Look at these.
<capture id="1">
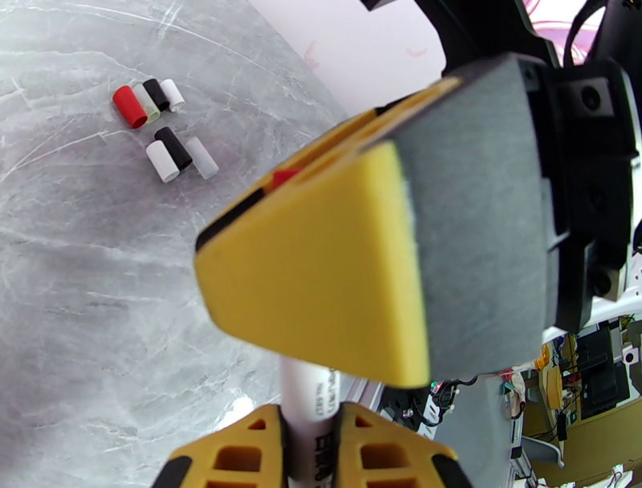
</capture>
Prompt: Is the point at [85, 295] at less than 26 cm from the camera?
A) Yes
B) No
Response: A

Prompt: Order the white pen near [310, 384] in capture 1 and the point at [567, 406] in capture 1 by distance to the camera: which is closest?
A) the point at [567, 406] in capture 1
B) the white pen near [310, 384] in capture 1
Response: B

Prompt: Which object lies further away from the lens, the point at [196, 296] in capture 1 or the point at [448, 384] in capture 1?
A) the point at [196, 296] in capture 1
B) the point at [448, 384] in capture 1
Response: B

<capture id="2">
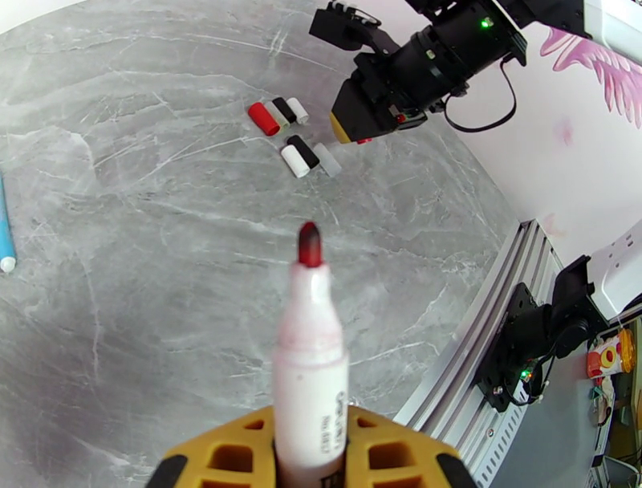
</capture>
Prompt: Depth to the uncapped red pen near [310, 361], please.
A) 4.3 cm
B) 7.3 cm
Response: B

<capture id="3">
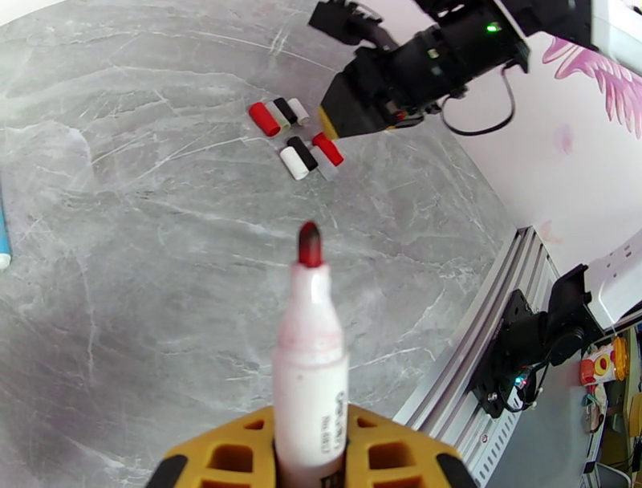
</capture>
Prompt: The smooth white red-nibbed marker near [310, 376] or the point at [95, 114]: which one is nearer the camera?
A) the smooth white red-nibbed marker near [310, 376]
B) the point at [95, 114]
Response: A

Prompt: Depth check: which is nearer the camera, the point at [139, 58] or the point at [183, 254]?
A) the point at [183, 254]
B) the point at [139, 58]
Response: A

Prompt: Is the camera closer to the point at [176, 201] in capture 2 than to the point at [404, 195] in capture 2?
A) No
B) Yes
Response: B

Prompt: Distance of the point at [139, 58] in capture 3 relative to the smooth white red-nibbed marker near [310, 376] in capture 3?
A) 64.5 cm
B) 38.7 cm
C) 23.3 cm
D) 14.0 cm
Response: B

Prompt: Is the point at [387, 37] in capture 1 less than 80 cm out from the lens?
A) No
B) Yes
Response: B

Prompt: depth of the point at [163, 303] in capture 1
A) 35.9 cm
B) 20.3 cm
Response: B

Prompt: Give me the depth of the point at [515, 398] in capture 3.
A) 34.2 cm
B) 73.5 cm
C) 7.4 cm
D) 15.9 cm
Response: A

